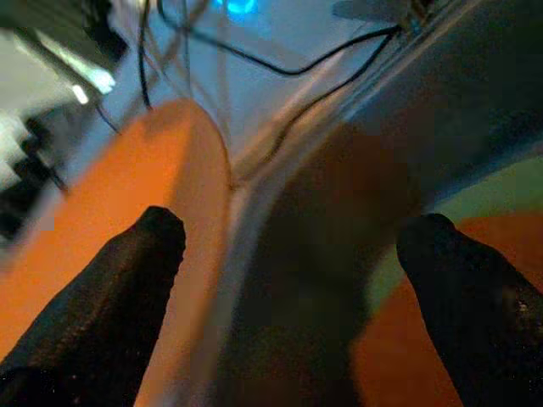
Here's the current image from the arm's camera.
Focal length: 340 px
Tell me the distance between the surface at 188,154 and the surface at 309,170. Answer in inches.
8
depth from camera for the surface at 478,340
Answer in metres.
0.07
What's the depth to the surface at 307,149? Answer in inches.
15
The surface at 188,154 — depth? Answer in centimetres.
21
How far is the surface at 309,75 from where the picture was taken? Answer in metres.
0.44
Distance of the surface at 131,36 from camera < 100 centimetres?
yes
